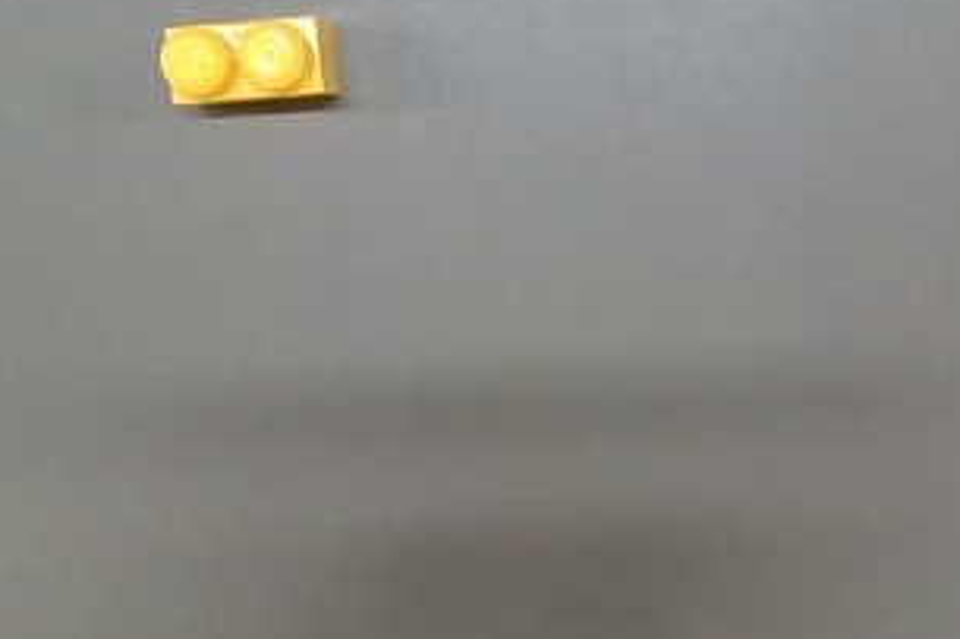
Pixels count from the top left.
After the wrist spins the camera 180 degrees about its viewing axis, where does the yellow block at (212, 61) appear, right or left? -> right
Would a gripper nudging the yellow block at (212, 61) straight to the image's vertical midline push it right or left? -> right
